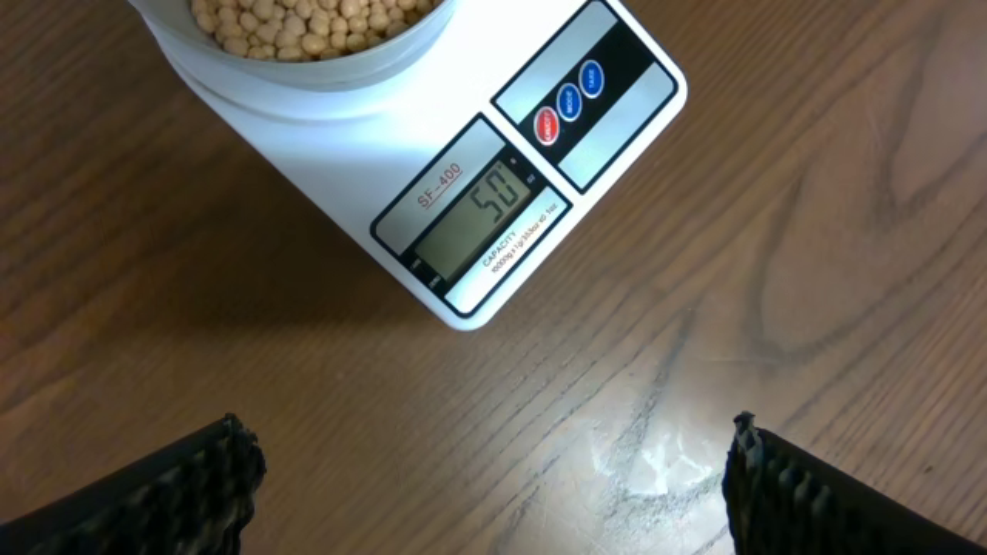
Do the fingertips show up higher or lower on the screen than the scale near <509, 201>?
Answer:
lower
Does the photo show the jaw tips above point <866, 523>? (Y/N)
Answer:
Y
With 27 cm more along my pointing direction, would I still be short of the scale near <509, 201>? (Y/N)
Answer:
N
